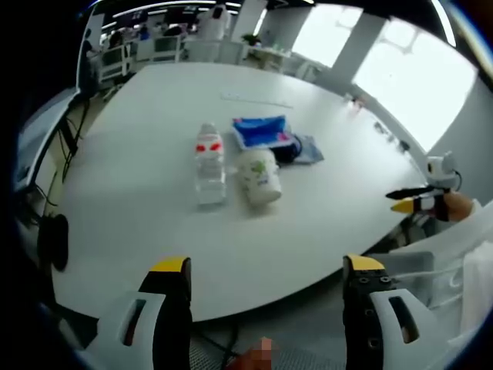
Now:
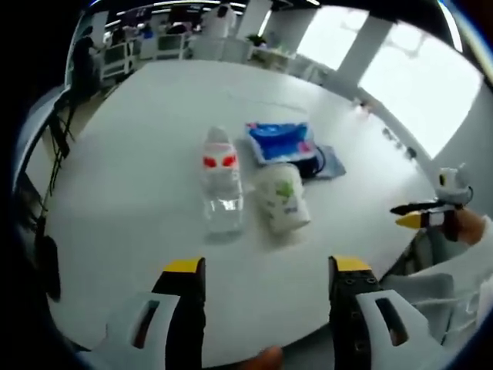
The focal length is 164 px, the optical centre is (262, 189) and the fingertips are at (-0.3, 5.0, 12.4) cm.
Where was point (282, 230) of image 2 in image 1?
[258, 201]
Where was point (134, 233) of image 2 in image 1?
[137, 207]
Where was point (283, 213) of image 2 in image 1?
[257, 185]
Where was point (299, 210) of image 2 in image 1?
[269, 182]
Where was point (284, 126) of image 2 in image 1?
[266, 119]
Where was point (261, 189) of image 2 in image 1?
[241, 169]
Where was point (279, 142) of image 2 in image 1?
[259, 133]
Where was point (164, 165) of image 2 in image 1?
[163, 154]
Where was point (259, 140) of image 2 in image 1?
[242, 131]
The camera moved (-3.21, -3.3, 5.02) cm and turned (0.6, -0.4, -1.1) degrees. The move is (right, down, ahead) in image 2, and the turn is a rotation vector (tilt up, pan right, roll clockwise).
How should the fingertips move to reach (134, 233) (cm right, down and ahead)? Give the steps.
Match in image 1: (137, 207)
Lens distortion: too large to triangulate
Depth by eye ≈ 16.1 cm
Right of the camera ≈ -16.8 cm
Down from the camera ≈ 5.8 cm
Offset = (right, down, depth) - fingertips = (-16.8, 5.8, 16.1) - (-0.3, 5.0, 12.4) = (-16.5, 0.8, 3.7) cm
Would closing now pinch that exact spot? no
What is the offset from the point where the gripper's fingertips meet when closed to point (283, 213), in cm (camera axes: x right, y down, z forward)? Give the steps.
Match in image 1: (257, 185)
Lens distortion: small
Without the rotation = (257, 185) rotated by (-0.6, 0.4, 1.1) degrees = (258, 187)
Disparity in y = 187 - 213 = -26 px
Pixels from centre = 187 - 189 = -2 px
Depth = (focal length · move down - pixels from centre · move ahead) / disparity = (164 · (-3.3) - (-2) · 5.02) / (-26) = (-541.2 - (-10.04)) / (-26) = -531.16 / (-26) = 20.4 cm
Right of the camera = (x - centre x) · depth / focal length = (283 - 262) · 20.4 / 164 = 2.6 cm
Down from the camera = (y - centre y) · depth / focal length = (213 - 189) · 20.4 / 164 = 3.0 cm
Offset = (right, down, depth) - fingertips = (2.6, 3.0, 20.4) - (-0.3, 5.0, 12.4) = (2.9, -2.0, 8.0) cm
Would closing now pinch that exact spot? no
